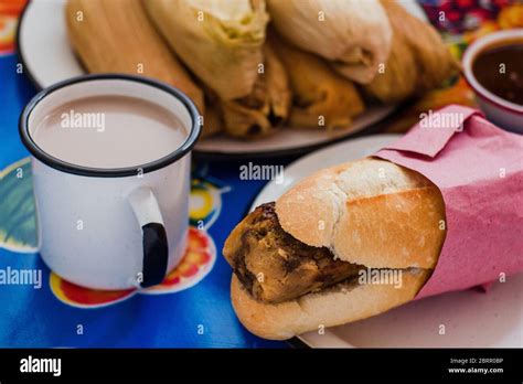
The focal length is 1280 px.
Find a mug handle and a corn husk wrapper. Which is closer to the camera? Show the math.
Mug handle: at (150, 236), depth ≈ 58.3 cm
Corn husk wrapper: at (317, 91), depth ≈ 71.8 cm
Compare the depths: 58.3 < 71.8
Closer to the camera: mug handle
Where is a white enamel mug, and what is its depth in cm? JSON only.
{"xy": [111, 200], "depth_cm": 59.0}
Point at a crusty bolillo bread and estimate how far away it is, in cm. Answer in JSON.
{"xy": [353, 235], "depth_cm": 58.1}
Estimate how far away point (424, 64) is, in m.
0.749
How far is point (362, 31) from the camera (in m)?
0.695
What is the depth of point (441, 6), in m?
0.872
